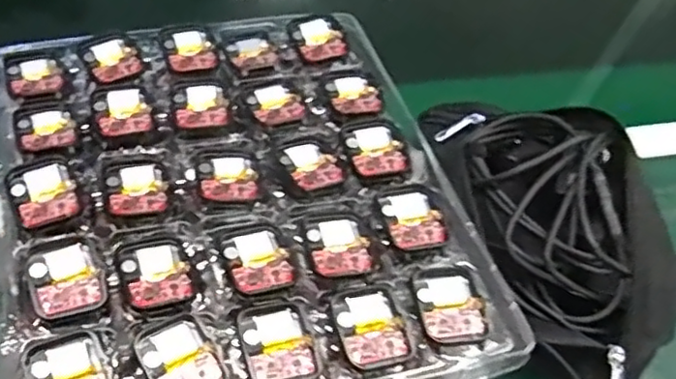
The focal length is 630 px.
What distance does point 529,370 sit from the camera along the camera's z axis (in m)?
0.490

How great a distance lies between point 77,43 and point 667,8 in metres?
1.102

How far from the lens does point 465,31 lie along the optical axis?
1377mm

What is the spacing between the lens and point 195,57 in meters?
0.430

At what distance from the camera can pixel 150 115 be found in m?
0.381

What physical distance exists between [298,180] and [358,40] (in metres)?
0.151

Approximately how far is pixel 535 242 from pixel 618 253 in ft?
0.179

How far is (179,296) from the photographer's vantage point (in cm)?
30.6

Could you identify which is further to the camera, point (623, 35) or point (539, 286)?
point (623, 35)

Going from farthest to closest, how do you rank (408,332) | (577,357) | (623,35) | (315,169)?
(623,35)
(577,357)
(315,169)
(408,332)

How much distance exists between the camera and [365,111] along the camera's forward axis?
0.421 m

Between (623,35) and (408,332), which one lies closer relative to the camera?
(408,332)

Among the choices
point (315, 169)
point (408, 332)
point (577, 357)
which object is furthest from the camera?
point (577, 357)

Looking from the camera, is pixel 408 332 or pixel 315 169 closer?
pixel 408 332

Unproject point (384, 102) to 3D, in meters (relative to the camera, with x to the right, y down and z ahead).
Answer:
(0.027, -0.055, 0.432)

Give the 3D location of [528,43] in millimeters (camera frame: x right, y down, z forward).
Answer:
(358, -279, 1357)

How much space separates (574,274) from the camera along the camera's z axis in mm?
542

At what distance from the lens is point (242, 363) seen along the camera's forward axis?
297mm

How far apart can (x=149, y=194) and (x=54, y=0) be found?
23.40 inches

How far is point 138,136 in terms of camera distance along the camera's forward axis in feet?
1.225

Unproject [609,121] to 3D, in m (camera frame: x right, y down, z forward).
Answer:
(0.194, -0.048, 0.517)

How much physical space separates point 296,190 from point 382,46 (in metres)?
1.064
